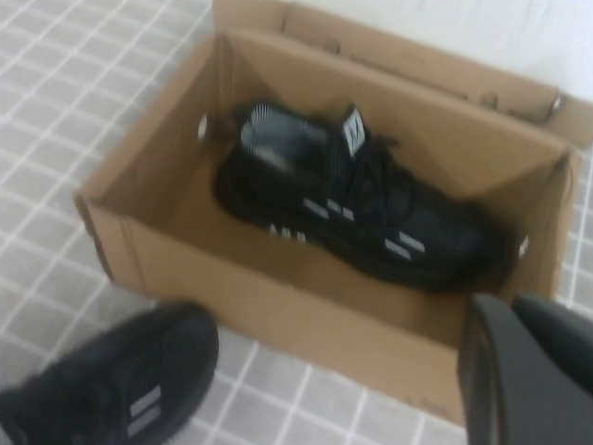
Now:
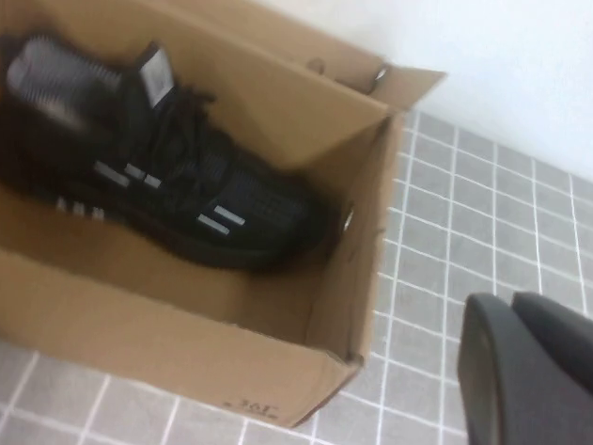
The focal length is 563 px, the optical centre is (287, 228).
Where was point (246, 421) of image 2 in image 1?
[424, 417]
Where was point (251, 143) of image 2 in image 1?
[430, 176]
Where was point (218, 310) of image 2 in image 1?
[398, 321]
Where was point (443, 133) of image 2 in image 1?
out of view
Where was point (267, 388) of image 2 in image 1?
[443, 391]
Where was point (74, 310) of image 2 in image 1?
[294, 315]
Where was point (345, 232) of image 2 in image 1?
[520, 258]
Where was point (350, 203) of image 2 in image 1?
[525, 231]
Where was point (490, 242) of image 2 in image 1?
out of view
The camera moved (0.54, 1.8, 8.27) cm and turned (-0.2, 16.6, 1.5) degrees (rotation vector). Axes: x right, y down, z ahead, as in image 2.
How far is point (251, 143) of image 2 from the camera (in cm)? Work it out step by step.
Match in image 1: (430, 176)
Lens distortion: small
Corrected for the turn = (430, 176) rotated by (0.2, -16.6, -1.5) degrees = (263, 174)
Parallax in y = 174 - 143 = 31 px
Pixels from centre = 174 - 228 = -54 px
Depth = (focal length * move down - pixels from centre * move ahead) / parallax = (563 * 1.8 - (-54) * 8.27) / 31 = (1013.4 - (-446.58)) / 31 = 1459.98 / 31 = 47.1 cm
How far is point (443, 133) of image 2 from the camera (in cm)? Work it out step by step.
Match in image 1: out of view, so can't triangulate
Depth: about 63.8 cm
